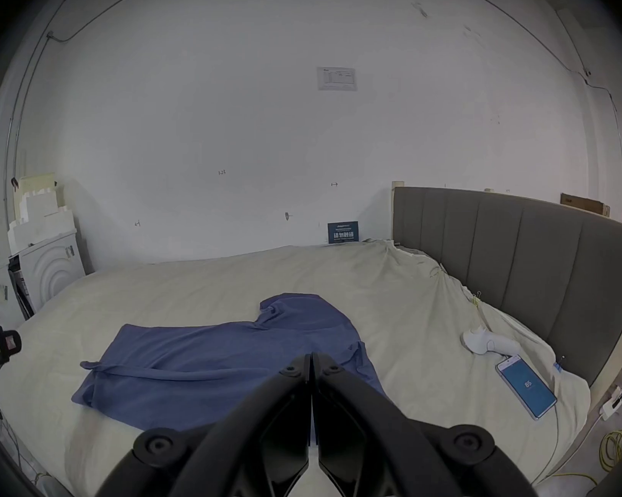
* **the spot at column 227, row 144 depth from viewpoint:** 1052 millimeters
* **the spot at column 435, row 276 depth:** 632 millimeters
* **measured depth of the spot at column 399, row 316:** 476 millimeters
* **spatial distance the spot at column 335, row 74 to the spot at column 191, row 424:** 1518 millimeters
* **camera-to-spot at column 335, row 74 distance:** 984 millimeters
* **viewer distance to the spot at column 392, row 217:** 1138 millimeters
